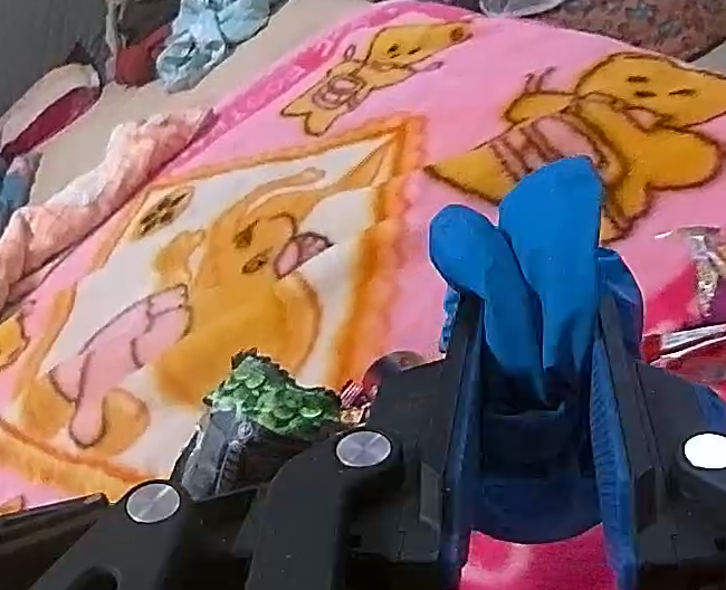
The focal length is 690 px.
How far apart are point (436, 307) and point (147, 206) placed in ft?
1.682

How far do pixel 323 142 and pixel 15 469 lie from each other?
1.336 feet

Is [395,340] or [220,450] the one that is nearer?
[220,450]

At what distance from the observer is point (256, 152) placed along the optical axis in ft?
2.352

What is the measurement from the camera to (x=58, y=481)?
17.66 inches

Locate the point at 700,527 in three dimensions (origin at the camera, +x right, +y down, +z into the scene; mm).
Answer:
(36, 28, 69)

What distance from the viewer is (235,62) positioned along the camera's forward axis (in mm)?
1170

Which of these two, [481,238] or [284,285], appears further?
[284,285]

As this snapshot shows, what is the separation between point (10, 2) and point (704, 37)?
2.048 m

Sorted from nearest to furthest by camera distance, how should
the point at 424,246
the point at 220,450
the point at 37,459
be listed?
1. the point at 220,450
2. the point at 424,246
3. the point at 37,459

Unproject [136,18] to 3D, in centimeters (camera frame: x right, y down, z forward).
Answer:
(-57.3, -61.8, 149.4)

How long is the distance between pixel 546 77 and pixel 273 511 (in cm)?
45.7

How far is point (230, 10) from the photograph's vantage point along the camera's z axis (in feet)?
4.199

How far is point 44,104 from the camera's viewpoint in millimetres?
1798

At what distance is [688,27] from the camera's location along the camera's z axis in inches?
48.37

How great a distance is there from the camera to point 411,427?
0.093m

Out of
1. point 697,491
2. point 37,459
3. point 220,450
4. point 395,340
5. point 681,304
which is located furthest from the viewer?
point 37,459

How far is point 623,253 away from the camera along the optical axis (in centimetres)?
33.3

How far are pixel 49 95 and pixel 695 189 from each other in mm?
1935

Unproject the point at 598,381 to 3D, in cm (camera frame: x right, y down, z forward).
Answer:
(3.3, 1.3, 9.3)

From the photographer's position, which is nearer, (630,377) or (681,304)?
(630,377)

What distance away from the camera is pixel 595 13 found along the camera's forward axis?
1.207 meters

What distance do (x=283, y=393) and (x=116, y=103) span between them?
152.4cm
